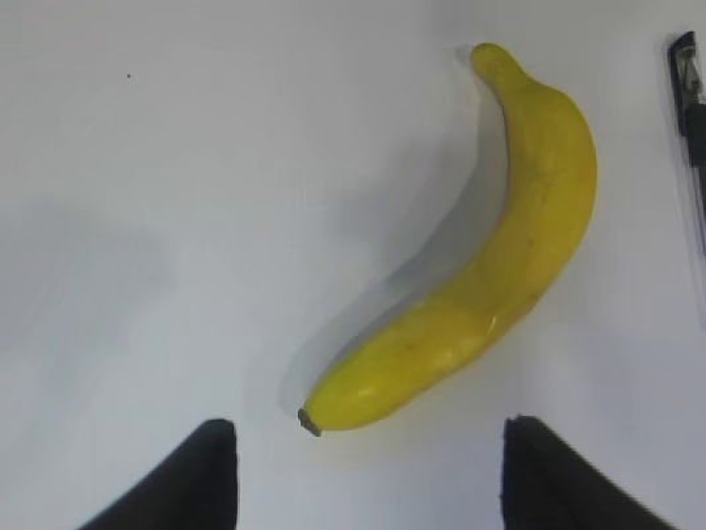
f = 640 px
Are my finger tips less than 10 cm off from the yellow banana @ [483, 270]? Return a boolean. False
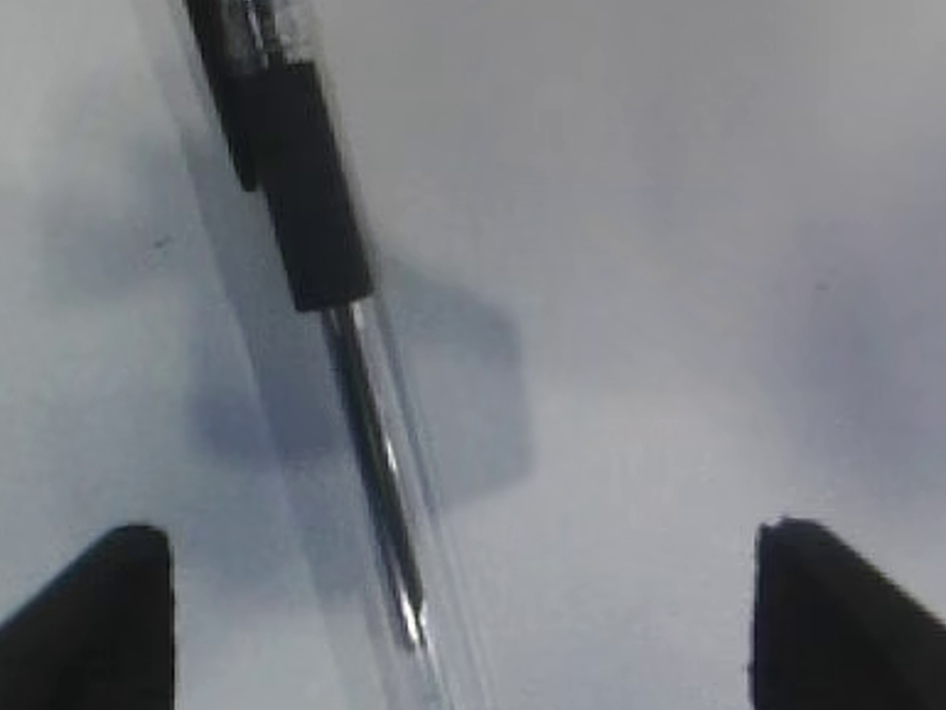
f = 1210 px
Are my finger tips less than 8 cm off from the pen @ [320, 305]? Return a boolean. True
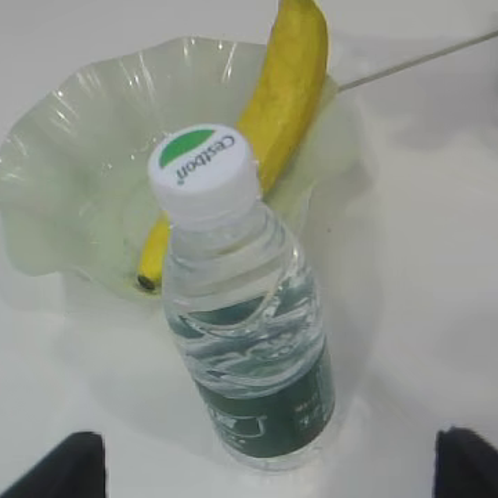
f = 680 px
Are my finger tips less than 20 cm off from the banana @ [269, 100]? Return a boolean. False
